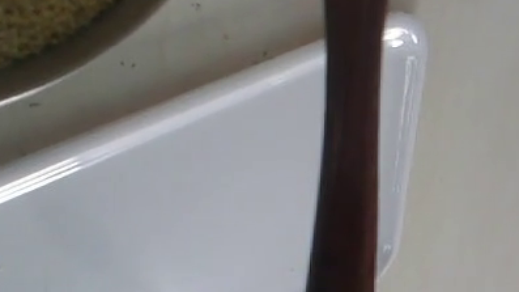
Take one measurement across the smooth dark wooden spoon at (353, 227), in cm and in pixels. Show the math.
Physical size ≈ 1.1 cm
Opposite edges: (315, 225), (376, 229)
Size in pixels = sqrt((376 - 315)^2 + (229 - 225)^2) = 61 px
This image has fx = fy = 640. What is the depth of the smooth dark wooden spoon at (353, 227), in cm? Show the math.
Depth = focal length * physical size / size in pixels = 640 * 1.1 / 61 = 11.5 cm
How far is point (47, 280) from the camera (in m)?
0.259
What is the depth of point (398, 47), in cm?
31.9
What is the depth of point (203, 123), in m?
0.267
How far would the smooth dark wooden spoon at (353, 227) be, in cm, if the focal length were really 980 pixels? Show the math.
Depth = focal length * physical size / size in pixels = 980 * 1.1 / 61 = 17.7 cm
